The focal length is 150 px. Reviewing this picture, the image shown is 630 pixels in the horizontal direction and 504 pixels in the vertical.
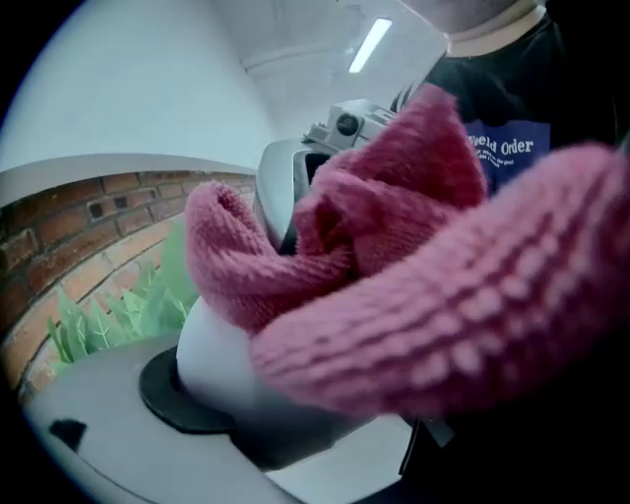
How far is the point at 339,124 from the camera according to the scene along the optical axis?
0.380ft

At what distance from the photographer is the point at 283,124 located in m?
2.538

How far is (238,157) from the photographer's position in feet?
2.265

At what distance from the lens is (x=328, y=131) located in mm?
120

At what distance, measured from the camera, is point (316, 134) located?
122 mm

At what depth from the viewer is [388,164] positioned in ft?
0.153

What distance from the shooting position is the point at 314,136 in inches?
4.83

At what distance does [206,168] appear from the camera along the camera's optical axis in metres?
0.502

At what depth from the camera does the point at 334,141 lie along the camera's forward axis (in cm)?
12.2

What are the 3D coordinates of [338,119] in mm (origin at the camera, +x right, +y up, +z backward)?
(16, 126, -115)
